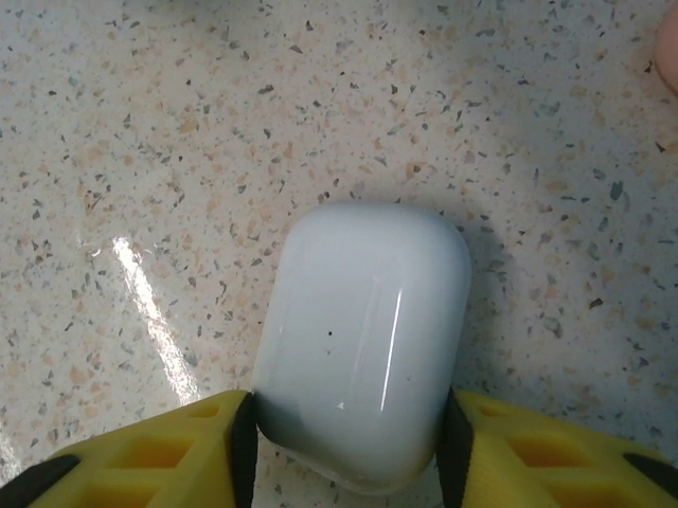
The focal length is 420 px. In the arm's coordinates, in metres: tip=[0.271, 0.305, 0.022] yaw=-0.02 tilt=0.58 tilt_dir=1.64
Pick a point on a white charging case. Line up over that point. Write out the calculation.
White charging case: at (366, 316)
Spot straight below the gripper: (346, 412)
Gap right in the picture ≈ 0.005 m
Gap up in the picture ≈ 0.022 m
Picture right, in the arm's axes = (cos(yaw), sin(yaw)) = (cos(-0.02), sin(-0.02)) = (1.000, -0.020)
Picture up, in the arm's axes = (-sin(yaw), cos(yaw)) = (0.020, 1.000)
Move = gap right * picture right + gap up * picture up = 0.005 * (1.000, -0.020) + 0.022 * (0.020, 1.000) = (0.005, 0.022) m
New position = tip + move = (0.271, 0.305) + (0.005, 0.022) = (0.276, 0.327) m
Length of the move = sqrt(0.005^2 + 0.022^2) = 0.023 m
Lined up to begin with (within 0.02 m)? 0.023 >= 0.02, so no
